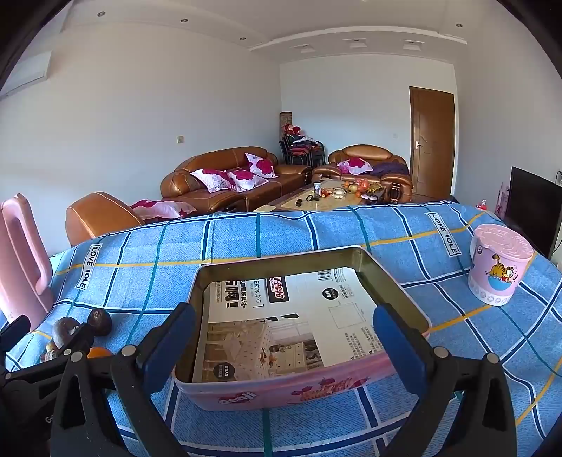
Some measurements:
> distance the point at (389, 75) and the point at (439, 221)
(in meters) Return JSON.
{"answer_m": 4.27}
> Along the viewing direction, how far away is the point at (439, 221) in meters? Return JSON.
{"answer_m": 0.31}
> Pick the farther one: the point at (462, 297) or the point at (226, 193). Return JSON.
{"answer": "point at (226, 193)"}
